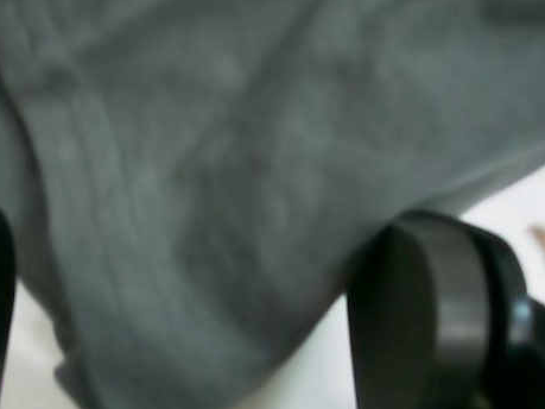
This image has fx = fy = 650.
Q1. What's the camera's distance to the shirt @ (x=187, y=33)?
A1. 12.5 centimetres

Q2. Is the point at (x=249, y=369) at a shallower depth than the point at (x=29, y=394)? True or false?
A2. True

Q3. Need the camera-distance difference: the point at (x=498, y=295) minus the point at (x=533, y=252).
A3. -4.8 centimetres

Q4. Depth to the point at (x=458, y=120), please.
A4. 11.5 centimetres

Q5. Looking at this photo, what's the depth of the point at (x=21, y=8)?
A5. 12.8 centimetres

